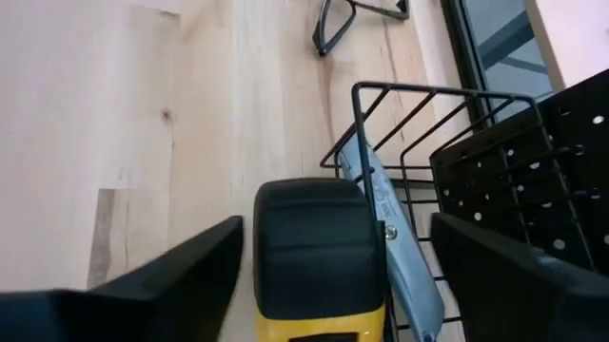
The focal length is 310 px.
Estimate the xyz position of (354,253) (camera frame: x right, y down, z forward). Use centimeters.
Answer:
(1.8, 3.0, 11.4)

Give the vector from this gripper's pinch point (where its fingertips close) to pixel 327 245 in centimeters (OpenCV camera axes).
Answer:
(-0.3, 0.8, 0.4)

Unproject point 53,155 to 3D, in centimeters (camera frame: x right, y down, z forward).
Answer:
(-16.4, -1.1, 19.8)

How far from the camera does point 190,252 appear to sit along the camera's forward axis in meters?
0.07

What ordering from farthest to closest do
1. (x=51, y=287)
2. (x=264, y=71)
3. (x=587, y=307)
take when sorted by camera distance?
(x=264, y=71) → (x=51, y=287) → (x=587, y=307)

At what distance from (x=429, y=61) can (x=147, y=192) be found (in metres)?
0.33

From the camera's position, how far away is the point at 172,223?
0.21 m

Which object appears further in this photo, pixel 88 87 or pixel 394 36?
pixel 394 36

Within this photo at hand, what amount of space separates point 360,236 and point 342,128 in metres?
0.18

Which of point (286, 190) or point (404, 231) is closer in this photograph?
point (286, 190)

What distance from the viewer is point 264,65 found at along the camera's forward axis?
277mm

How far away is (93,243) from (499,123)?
283 millimetres

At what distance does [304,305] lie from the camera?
105 millimetres

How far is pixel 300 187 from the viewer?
128 mm

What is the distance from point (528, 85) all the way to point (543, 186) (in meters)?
1.76

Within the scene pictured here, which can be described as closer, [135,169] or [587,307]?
[587,307]

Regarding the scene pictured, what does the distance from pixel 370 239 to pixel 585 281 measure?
0.06m

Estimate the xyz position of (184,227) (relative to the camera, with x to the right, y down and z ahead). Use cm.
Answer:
(-8.5, 3.8, 21.4)

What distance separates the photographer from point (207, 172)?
0.759ft

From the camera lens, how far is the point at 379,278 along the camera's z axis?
0.367 ft

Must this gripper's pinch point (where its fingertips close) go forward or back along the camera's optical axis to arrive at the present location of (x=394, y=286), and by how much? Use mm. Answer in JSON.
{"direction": "forward", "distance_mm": 95}

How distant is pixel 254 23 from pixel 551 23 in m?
0.83

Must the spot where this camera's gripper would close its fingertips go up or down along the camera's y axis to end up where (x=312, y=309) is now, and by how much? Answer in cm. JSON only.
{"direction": "down", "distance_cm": 2.8}

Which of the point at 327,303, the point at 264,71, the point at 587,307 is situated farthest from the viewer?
the point at 264,71

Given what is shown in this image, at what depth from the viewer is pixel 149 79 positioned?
23.6cm

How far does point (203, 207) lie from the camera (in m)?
0.22

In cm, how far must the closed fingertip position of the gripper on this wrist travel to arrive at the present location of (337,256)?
1.2
